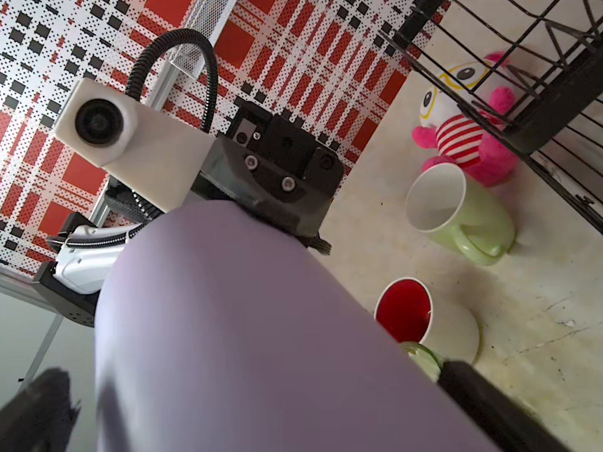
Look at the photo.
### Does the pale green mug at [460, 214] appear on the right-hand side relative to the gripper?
yep

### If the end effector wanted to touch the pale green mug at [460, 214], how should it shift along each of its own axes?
0.218 m right / 0.126 m down / 0.287 m forward

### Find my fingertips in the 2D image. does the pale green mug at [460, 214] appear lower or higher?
higher

